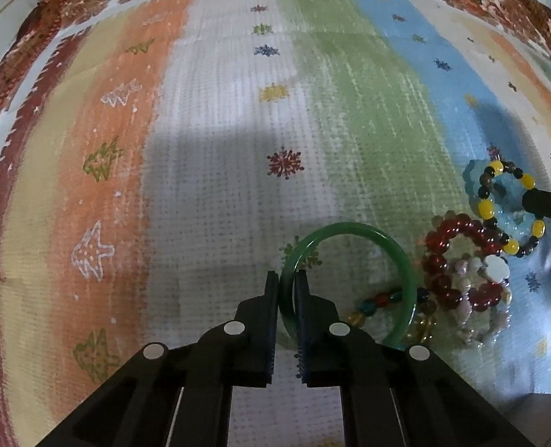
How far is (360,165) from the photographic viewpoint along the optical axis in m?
0.153

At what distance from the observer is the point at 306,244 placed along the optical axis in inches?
4.95

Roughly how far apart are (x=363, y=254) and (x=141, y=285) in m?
0.124

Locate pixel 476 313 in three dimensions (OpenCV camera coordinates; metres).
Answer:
(0.129, 0.059, 0.122)

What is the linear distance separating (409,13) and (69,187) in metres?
0.450

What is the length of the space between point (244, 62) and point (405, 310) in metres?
0.212

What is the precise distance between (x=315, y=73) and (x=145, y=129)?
0.449ft

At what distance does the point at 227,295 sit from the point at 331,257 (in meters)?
0.058

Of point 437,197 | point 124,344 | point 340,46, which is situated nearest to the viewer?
point 124,344

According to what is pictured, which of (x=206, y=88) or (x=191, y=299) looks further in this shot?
(x=206, y=88)

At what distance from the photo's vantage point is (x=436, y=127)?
0.165m

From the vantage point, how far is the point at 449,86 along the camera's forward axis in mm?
184

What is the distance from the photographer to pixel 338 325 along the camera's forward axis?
8.0cm

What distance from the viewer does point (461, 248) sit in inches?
5.33

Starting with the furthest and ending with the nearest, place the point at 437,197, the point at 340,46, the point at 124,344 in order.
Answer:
the point at 340,46, the point at 437,197, the point at 124,344

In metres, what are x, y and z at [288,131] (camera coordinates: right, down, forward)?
(0.008, -0.059, 0.160)

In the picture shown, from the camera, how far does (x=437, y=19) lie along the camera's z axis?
24.5 cm

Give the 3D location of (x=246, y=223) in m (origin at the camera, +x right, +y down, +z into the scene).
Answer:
(-0.016, 0.000, 0.140)

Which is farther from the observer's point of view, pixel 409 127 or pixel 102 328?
pixel 409 127

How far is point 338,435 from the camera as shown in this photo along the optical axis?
0.334 ft

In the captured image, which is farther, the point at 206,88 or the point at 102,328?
the point at 206,88

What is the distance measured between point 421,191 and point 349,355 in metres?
0.124

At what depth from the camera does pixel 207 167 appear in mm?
152
